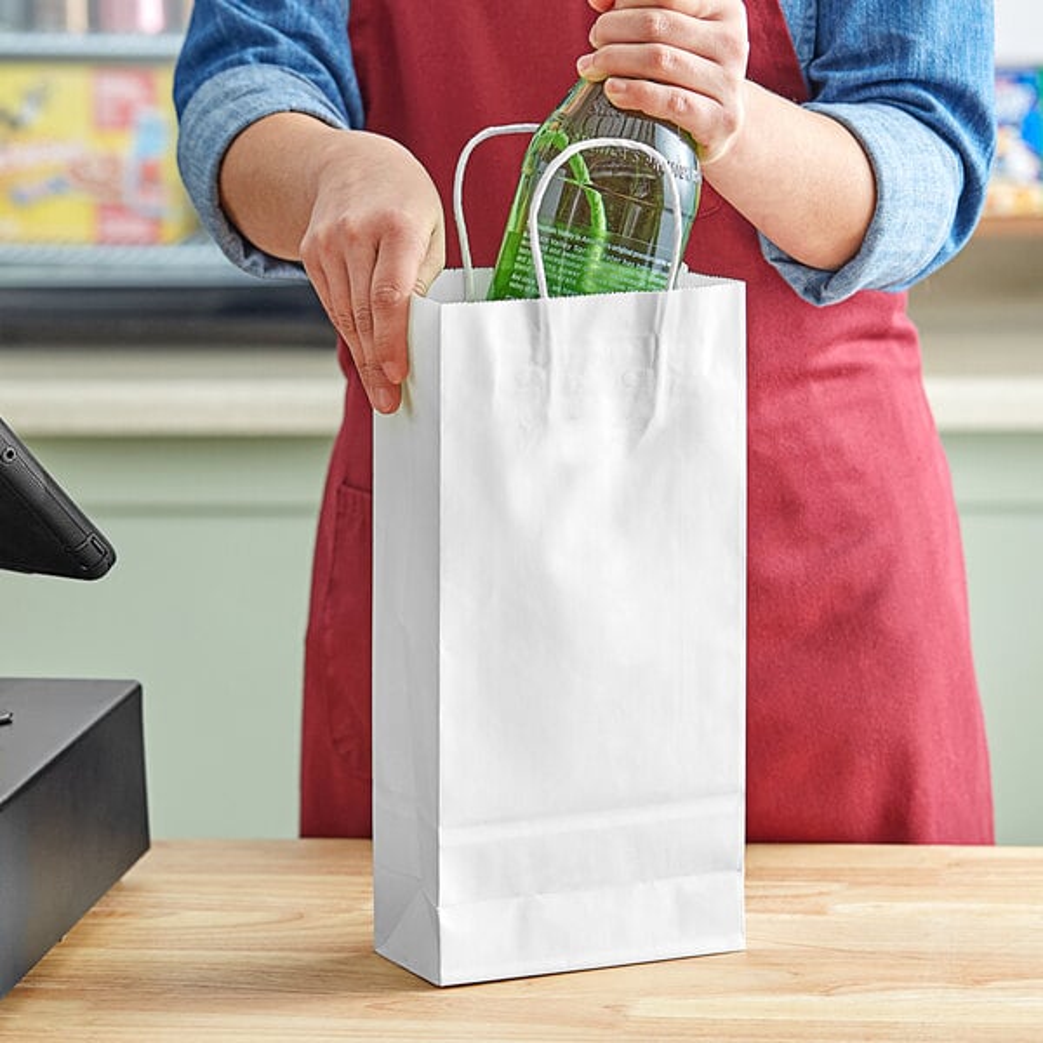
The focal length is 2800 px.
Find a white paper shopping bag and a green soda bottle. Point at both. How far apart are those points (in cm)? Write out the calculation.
White paper shopping bag: pixel (562, 631), depth ~ 129.3 cm
Green soda bottle: pixel (598, 204), depth ~ 132.0 cm
Difference in the image plane ~ 20.2 cm
Depth difference = 132.0 - 129.3 = 2.7 cm
Total distance = sqrt(difference in the image plane**2 + depth difference**2) = sqrt(20.2**2 + 2.7**2) = 20.4 cm
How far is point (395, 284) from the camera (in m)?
1.301
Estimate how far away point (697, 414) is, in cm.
130.1
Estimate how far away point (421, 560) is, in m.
1.294
